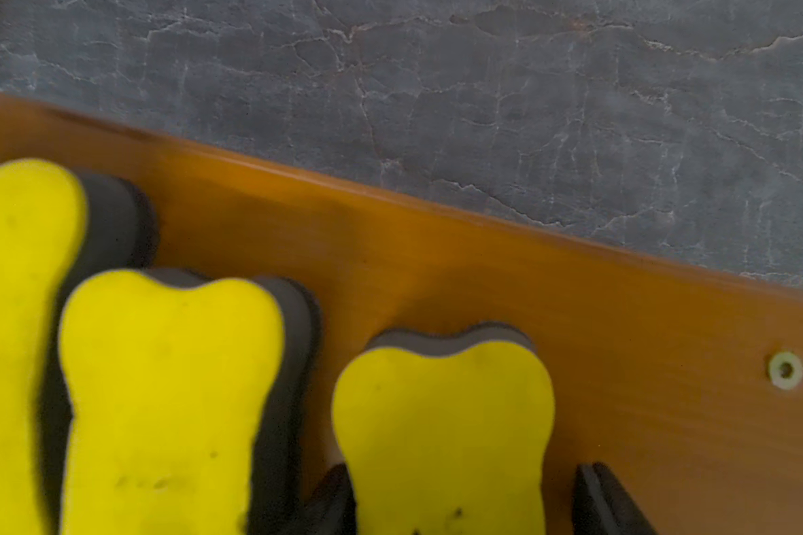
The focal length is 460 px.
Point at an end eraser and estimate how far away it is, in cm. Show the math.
Position in the image: (449, 473)
Opposite edges: (353, 488), (540, 488)
Size in pixels = 540 − 353 = 187 px
True size ≈ 3.2 cm
Depth = focal length × true size ÷ size in pixels = 460 × 3.2 ÷ 187 = 7.9 cm
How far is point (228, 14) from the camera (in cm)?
24.2
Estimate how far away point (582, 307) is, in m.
0.098
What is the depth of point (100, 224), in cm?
8.2
